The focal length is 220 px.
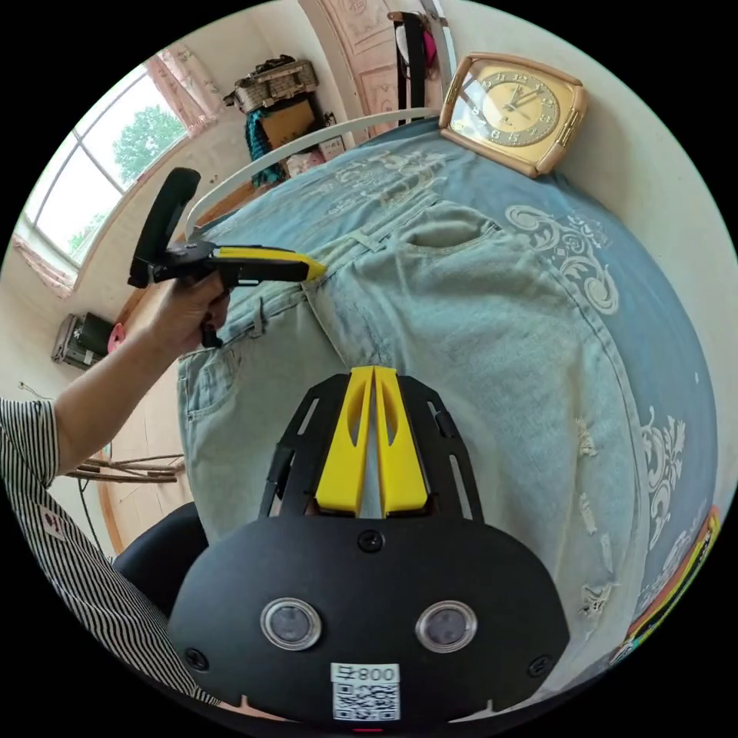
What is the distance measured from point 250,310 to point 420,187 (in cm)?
35.7

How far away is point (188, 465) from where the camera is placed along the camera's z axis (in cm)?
20.5

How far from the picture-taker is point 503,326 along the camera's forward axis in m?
0.193

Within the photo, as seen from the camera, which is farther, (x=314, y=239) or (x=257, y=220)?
(x=257, y=220)

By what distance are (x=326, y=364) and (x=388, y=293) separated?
0.100 meters

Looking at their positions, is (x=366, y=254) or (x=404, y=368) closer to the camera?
(x=404, y=368)

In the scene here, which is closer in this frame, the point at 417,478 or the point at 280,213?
the point at 417,478

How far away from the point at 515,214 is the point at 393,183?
22.9cm

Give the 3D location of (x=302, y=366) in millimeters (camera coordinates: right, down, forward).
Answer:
(-73, -9, 219)

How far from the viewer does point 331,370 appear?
0.691ft

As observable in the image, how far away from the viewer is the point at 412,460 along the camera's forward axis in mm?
71

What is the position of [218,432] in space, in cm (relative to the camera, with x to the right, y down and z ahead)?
(-18.3, 6.8, 21.3)

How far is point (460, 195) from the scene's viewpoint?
27.6 cm

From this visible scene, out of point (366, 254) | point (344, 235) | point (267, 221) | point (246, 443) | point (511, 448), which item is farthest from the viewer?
point (267, 221)

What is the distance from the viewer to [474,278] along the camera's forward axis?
0.207 metres

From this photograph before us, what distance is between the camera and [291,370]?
0.724 ft

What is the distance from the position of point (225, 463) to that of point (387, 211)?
41.6 centimetres

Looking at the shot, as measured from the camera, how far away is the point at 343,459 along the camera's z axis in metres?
0.071

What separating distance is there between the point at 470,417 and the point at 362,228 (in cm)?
29.4

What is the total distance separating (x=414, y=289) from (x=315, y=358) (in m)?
0.129

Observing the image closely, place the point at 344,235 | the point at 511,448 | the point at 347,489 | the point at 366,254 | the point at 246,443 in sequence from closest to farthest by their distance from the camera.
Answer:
the point at 347,489, the point at 511,448, the point at 246,443, the point at 366,254, the point at 344,235

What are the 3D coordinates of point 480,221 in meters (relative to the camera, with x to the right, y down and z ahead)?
(0.144, -0.203, 0.221)

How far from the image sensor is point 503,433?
6.63 inches
